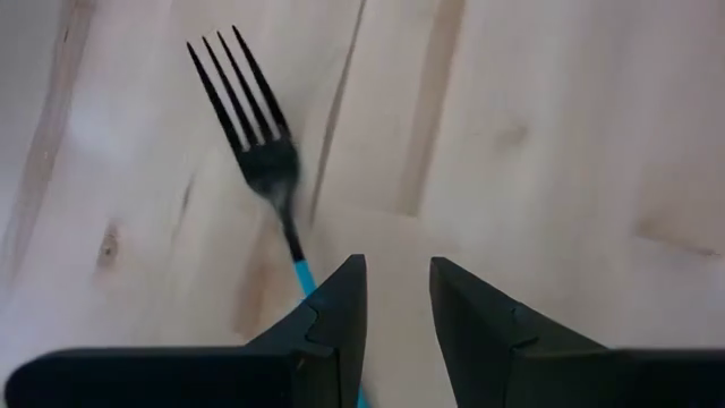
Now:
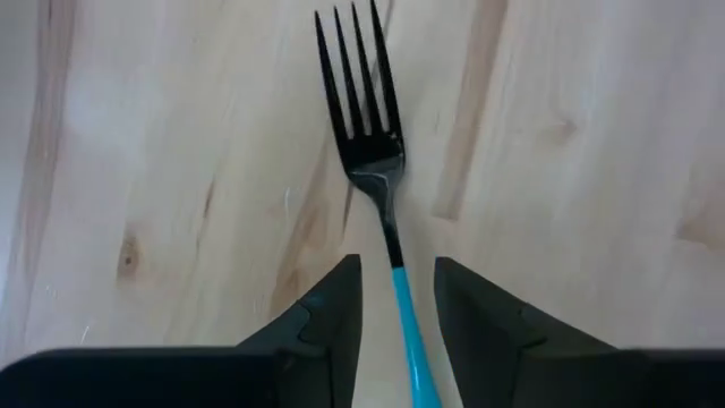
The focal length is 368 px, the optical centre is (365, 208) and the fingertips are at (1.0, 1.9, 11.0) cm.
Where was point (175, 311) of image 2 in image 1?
[146, 303]
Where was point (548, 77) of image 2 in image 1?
[501, 84]
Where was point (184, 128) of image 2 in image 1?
[170, 131]
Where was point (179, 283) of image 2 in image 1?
[153, 275]
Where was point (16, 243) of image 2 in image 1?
[8, 237]
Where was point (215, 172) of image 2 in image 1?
[194, 170]
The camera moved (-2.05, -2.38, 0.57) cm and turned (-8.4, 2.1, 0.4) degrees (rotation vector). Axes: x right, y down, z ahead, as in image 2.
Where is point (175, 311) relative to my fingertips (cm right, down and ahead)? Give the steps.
In image 1: (146, 303)
Lens distortion: small
With the camera's turn undone = (146, 303) rotated by (8.4, -2.1, -0.4) degrees = (134, 250)
Parallax in y = 250 - 311 = -61 px
Pixels from centre = 250 - 208 = 42 px
Depth = (focal length × move down - pixels from centre × move ahead) / parallax = (368 × (-2.38) - 42 × 0.57) / (-61) = (-875.84 - 23.94) / (-61) = -899.78 / (-61) = 14.8 cm
Right of the camera = (x - centre x) × depth / focal length = (175 - 365) × 14.8 / 368 = -7.6 cm
Down from the camera = (y - centre y) × depth / focal length = (311 - 208) × 14.8 / 368 = 4.1 cm
From the fingertips = (right, down, depth) - fingertips = (-7.6, 4.1, 14.8) - (1.0, 1.9, 11.0) = (-8.6, 2.2, 3.8) cm
Between the fingers? no
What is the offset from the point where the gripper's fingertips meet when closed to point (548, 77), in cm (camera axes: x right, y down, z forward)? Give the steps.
In image 1: (501, 84)
Lens distortion: small
With the camera's turn undone = (501, 84) rotated by (8.4, -2.1, -0.4) degrees = (493, 21)
Parallax in y = 21 - 77 = -56 px
Pixels from centre = 21 - 208 = -187 px
Depth = (focal length × move down - pixels from centre × move ahead) / parallax = (368 × (-2.38) - (-187) × 0.57) / (-56) = (-875.84 - (-106.59)) / (-56) = -769.25 / (-56) = 13.7 cm
Right of the camera = (x - centre x) × depth / focal length = (548 - 365) × 13.7 / 368 = 6.8 cm
Down from the camera = (y - centre y) × depth / focal length = (77 - 208) × 13.7 / 368 = -4.9 cm
From the fingertips = (right, down, depth) - fingertips = (6.8, -4.9, 13.7) - (1.0, 1.9, 11.0) = (5.8, -6.8, 2.7) cm
Between the fingers? no
